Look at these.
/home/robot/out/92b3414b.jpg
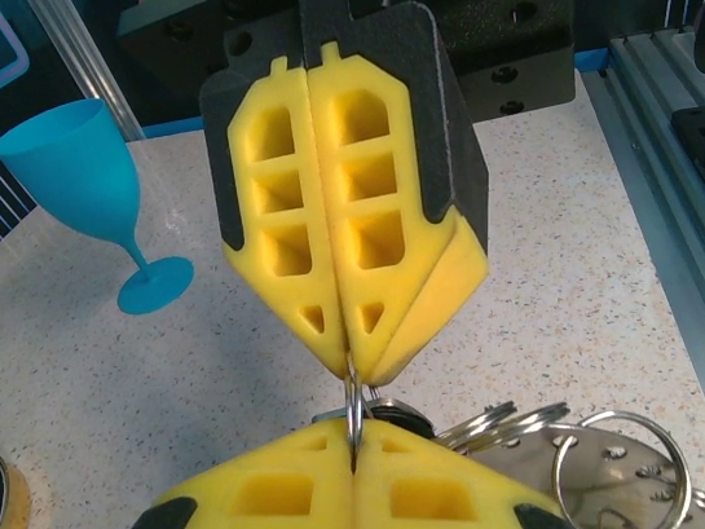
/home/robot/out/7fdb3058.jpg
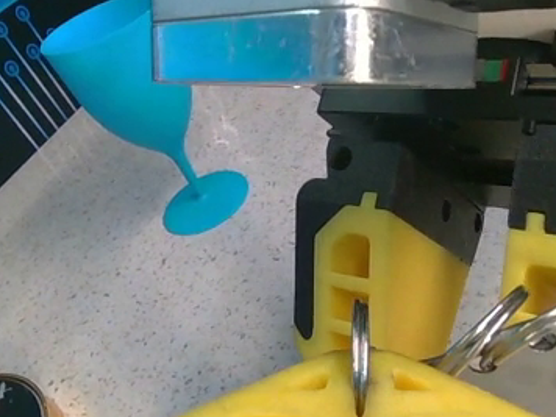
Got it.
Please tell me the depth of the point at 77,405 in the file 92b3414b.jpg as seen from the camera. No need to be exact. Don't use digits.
thirty-eight centimetres
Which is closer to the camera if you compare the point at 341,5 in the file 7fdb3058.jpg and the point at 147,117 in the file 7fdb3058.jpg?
the point at 341,5 in the file 7fdb3058.jpg
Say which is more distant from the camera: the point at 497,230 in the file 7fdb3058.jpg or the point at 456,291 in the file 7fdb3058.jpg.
the point at 497,230 in the file 7fdb3058.jpg
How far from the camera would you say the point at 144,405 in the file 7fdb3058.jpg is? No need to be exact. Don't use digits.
thirty-eight centimetres
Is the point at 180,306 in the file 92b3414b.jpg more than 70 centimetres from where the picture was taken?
no
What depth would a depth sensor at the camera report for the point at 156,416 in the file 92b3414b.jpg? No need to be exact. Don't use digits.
thirty-five centimetres
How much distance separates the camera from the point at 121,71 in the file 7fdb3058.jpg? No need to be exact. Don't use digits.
thirty-nine centimetres
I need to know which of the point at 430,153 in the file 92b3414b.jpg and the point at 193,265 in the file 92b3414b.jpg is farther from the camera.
the point at 193,265 in the file 92b3414b.jpg
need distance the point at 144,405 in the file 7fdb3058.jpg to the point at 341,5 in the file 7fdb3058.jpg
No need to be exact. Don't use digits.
thirty-four centimetres
